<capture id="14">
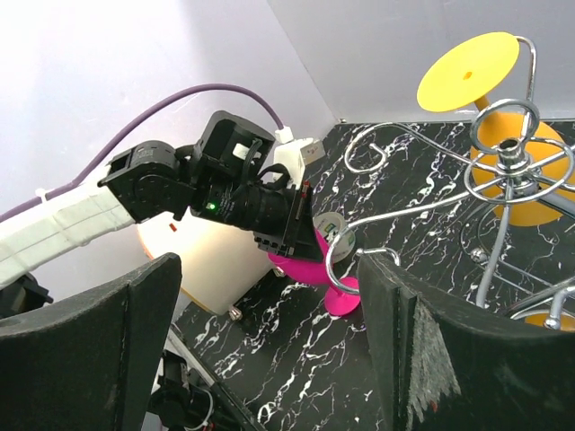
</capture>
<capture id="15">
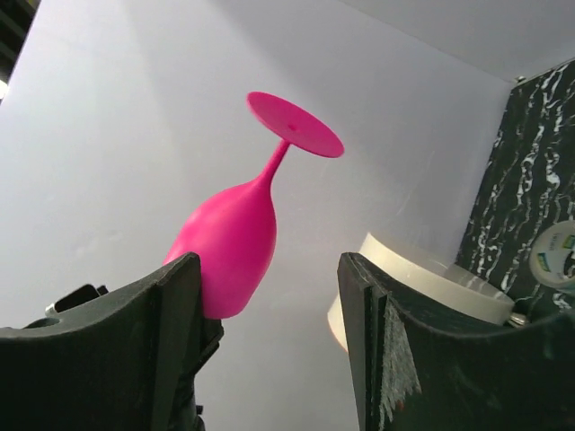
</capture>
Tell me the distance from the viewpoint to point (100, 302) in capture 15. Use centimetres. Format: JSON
{"answer_cm": 8.9}
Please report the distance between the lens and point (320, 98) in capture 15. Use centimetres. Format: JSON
{"answer_cm": 72.6}
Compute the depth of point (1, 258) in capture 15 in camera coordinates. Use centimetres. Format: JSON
{"answer_cm": 64.9}
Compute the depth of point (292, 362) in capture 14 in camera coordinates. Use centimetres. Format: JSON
{"answer_cm": 58.7}
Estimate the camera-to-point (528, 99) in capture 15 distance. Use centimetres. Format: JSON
{"answer_cm": 69.8}
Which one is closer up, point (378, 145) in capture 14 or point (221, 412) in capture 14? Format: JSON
{"answer": "point (221, 412) in capture 14"}
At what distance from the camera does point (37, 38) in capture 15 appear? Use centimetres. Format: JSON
{"answer_cm": 64.8}
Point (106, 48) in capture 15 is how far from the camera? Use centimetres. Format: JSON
{"answer_cm": 66.6}
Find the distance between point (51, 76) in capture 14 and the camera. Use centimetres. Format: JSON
{"answer_cm": 63.6}
